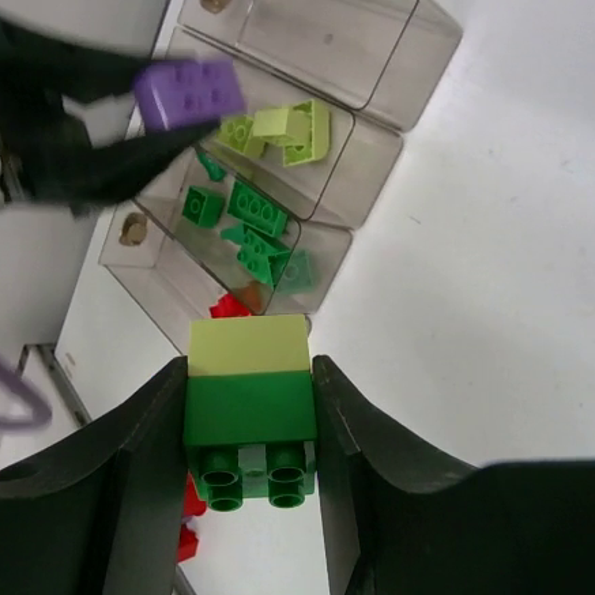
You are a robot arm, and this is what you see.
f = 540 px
If a function returns true when its first argument is nearer the camera, does `check(the purple brick at (179, 93), the bright green brick at (203, 206))` return true?
Answer:
yes
Would it be incorrect to say the bright green brick at (203, 206) sits farther from the lens than the purple brick at (179, 93)?
Answer:
no
Would pulling the bright green brick at (203, 206) to the left bring it closer to the centre of the photo?
Answer:
no
